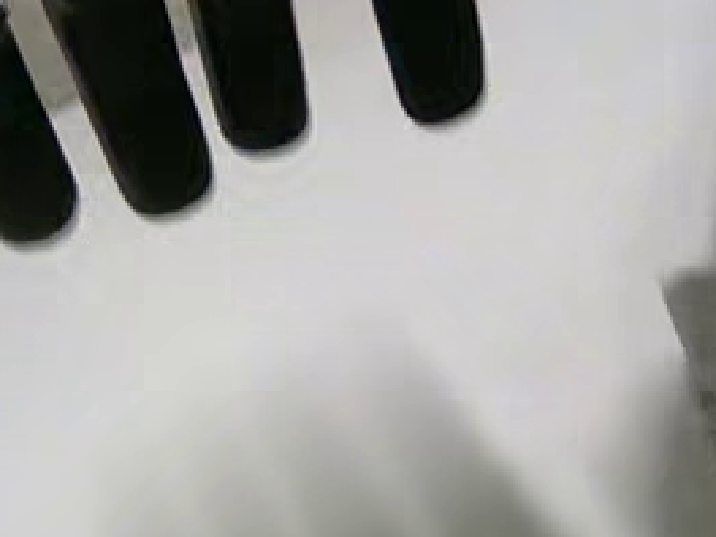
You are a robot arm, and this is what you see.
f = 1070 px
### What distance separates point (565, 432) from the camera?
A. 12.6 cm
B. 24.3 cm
B

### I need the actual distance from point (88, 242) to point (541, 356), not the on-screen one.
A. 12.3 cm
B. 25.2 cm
B

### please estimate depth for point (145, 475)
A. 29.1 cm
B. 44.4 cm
A

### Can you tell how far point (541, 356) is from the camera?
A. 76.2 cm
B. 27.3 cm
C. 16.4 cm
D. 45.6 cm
B

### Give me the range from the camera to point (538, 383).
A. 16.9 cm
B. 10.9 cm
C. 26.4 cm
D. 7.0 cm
C

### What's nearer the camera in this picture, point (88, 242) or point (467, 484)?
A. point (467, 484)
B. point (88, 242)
A

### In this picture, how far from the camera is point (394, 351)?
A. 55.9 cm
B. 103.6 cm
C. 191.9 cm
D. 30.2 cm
D

